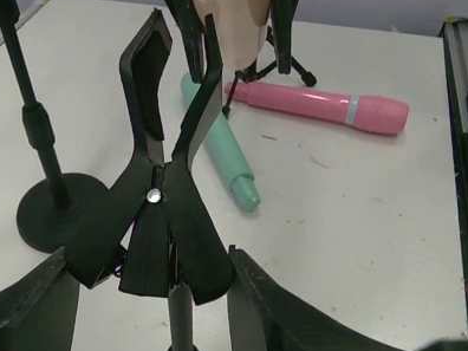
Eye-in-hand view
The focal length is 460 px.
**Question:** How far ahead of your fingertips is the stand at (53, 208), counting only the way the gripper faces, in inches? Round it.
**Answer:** 10

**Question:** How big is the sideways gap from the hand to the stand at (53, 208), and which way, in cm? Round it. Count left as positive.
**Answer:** 13

